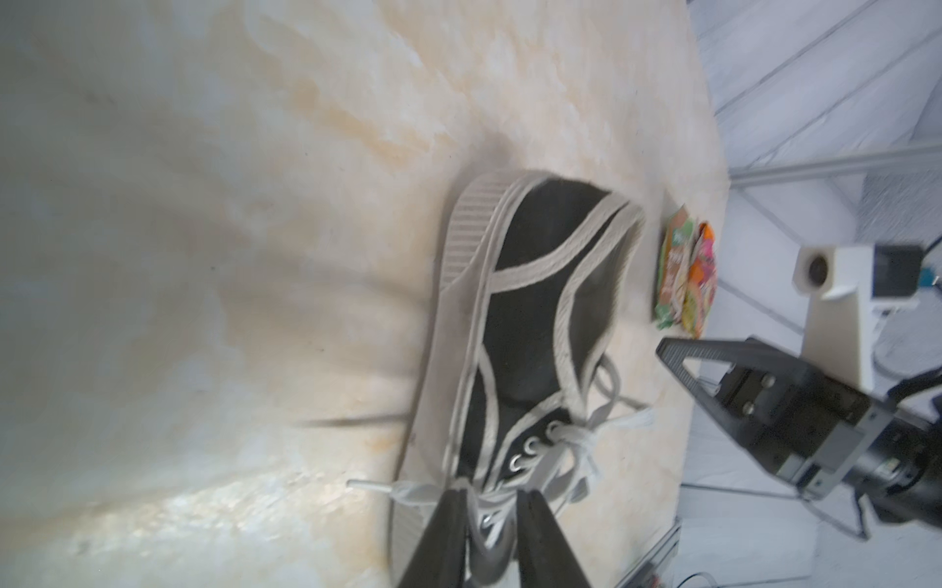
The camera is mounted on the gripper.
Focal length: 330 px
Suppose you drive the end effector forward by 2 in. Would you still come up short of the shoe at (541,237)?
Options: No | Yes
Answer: Yes
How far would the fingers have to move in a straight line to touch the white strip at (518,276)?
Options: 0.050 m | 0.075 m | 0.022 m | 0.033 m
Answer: 0.075 m
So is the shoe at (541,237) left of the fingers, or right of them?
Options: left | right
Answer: right
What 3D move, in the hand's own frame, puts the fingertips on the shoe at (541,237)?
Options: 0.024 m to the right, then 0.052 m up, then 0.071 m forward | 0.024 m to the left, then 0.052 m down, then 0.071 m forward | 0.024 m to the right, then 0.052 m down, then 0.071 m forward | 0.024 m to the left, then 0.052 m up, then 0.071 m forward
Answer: 0.024 m to the right, then 0.052 m up, then 0.071 m forward
